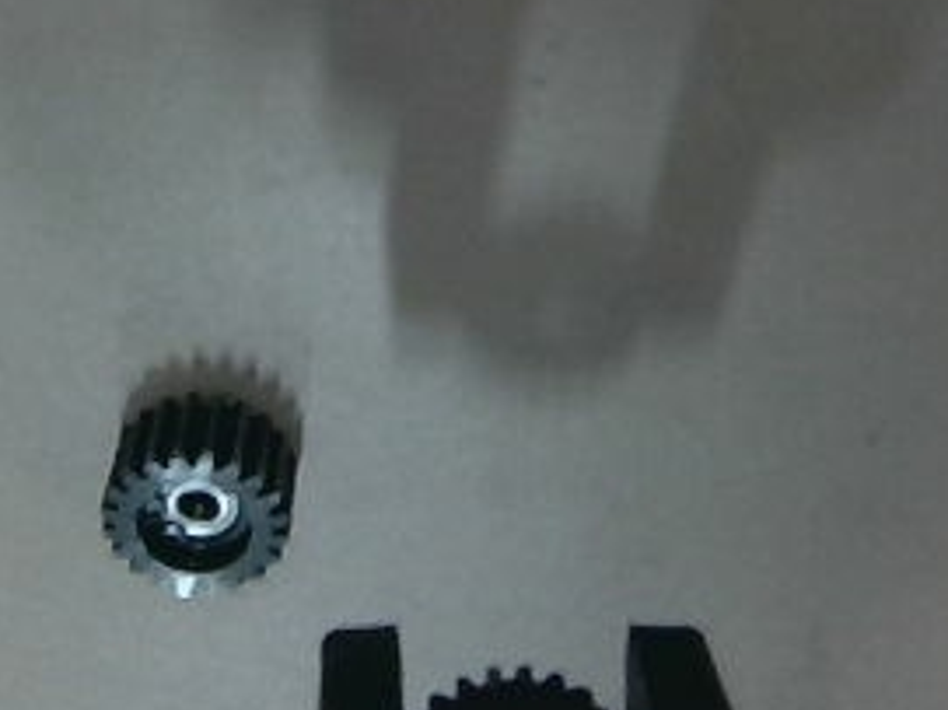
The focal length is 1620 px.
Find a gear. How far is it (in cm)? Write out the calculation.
Pixel: (204, 463)
Opposite edges: (187, 597), (209, 392)
Size in pixels = sqrt((209 - 187)^2 + (597 - 392)^2) = 206 px
True size ≈ 2.4 cm
Distance = focal length * true size / size in pixels = 1620 * 2.4 / 206 = 18.9 cm
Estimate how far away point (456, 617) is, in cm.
20.6
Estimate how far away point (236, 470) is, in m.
0.183
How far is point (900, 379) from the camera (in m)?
0.186
